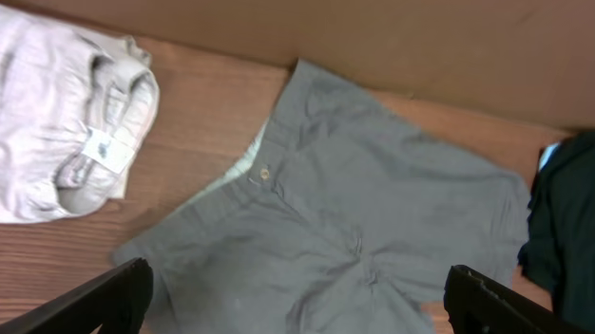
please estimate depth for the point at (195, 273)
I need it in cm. 41.5 cm
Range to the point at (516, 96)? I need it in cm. 55.5 cm
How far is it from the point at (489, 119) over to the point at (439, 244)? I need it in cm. 28.7 cm
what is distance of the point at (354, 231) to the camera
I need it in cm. 48.6 cm
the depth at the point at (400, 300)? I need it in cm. 48.1 cm
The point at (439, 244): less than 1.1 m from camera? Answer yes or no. Yes
